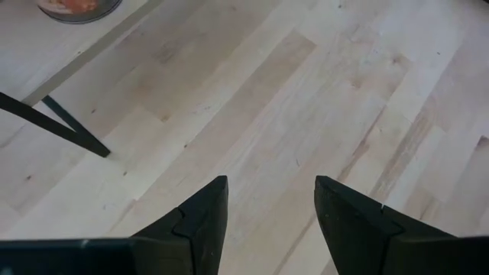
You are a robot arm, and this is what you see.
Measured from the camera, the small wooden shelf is 0.200m away.
